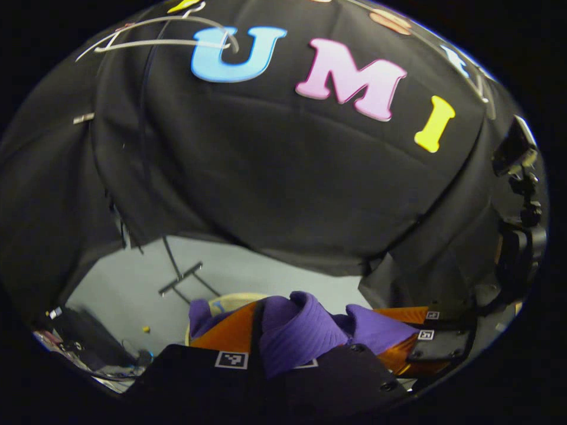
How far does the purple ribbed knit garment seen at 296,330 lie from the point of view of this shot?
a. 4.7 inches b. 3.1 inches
b.
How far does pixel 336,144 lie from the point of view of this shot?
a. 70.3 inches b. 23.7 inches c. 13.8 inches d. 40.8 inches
b.
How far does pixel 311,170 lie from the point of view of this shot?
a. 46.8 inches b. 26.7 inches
b.
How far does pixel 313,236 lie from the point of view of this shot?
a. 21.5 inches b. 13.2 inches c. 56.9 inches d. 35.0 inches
d.
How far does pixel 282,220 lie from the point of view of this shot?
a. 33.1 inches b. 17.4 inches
a.
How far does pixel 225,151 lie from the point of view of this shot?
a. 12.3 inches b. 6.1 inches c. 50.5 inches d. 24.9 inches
d.
